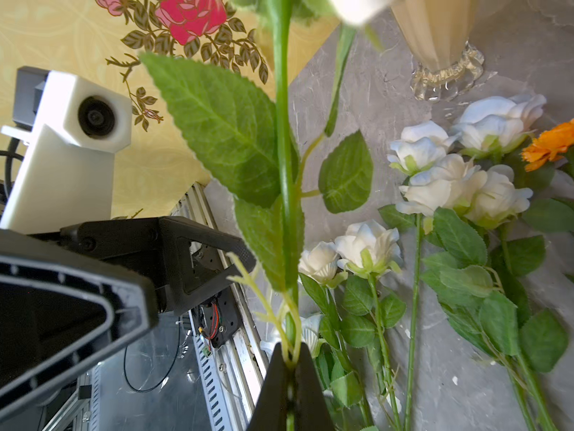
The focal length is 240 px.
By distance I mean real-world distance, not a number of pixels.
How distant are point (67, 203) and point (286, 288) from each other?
0.14 m

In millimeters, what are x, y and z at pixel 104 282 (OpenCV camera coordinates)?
(-59, 20, 78)

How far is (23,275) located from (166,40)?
0.55m

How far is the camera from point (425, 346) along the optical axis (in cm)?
26.1

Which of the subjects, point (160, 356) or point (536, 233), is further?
point (160, 356)

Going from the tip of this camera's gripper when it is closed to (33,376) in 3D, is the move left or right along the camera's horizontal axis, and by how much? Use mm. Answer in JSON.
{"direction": "left", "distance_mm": 86}

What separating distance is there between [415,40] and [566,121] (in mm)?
184

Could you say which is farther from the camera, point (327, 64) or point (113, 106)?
point (327, 64)

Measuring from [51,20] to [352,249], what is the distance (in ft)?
1.92

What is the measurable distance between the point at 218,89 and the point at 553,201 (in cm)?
33.4

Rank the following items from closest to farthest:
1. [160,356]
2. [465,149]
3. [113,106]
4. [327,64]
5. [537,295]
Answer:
[113,106] < [537,295] < [465,149] < [160,356] < [327,64]

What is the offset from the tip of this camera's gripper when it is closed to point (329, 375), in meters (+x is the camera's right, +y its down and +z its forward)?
(0.050, 0.125, 0.190)

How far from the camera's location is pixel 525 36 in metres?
0.32

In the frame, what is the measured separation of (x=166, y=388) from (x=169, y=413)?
0.04m

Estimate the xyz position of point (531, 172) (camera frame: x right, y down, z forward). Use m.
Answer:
(0.260, -0.042, 0.256)

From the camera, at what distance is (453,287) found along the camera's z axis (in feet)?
0.70

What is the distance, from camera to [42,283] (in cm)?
8.0

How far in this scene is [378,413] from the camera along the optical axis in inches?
10.35

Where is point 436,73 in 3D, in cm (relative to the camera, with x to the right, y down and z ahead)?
(20.9, -18.5, 33.7)

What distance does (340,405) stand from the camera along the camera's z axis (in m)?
0.28

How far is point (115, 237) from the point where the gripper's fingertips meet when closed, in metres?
0.12

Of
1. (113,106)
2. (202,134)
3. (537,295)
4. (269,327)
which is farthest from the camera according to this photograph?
(269,327)

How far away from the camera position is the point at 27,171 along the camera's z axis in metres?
0.12

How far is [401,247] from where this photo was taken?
1.023ft

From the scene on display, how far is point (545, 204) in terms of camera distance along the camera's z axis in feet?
0.80

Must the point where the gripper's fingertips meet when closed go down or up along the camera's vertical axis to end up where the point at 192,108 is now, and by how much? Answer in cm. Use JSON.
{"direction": "up", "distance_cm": 7.9}
